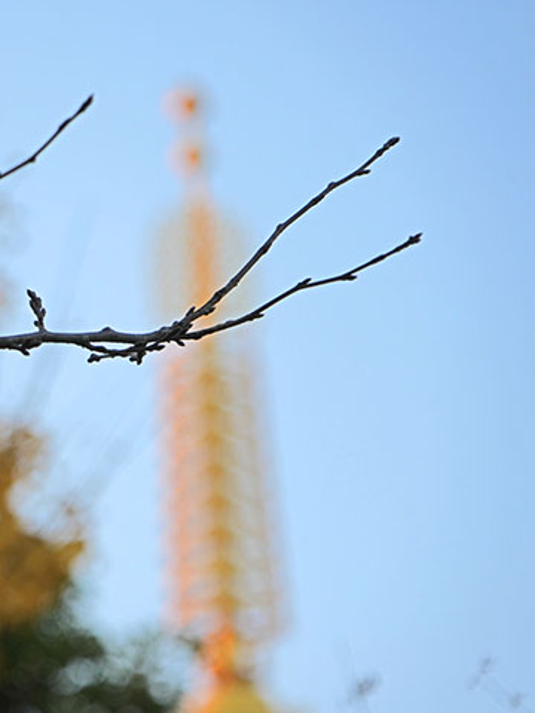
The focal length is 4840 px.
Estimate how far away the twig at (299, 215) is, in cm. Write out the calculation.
Edge pixels: (194, 318), (399, 137)
Physical size ≈ 20.9 cm
Apparent size = sqrt((399 - 194)^2 + (318 - 137)^2) = 273 px
Distance = focal length * physical size / apparent size = 4840 * 20.9 / 273 = 370.5 cm
